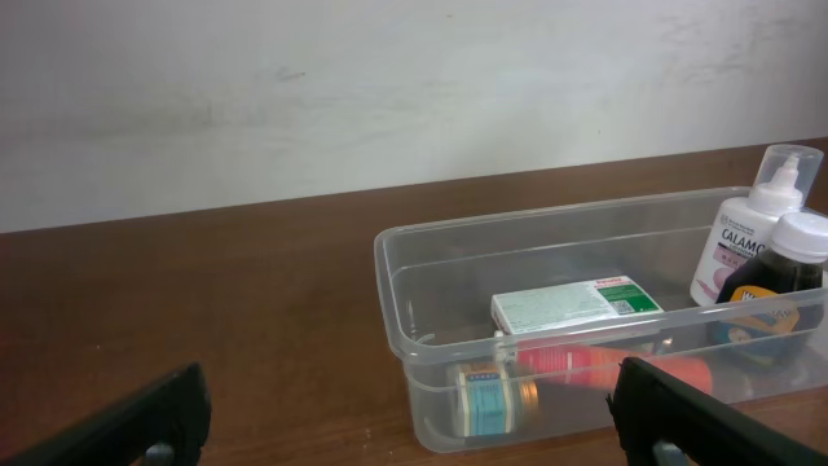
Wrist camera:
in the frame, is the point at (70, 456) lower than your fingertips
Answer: yes
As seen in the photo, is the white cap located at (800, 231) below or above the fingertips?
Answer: above
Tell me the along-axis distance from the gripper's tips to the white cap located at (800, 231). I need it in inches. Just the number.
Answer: 6.2
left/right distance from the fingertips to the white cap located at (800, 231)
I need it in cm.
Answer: right 23.6
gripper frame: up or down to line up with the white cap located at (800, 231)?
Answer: down
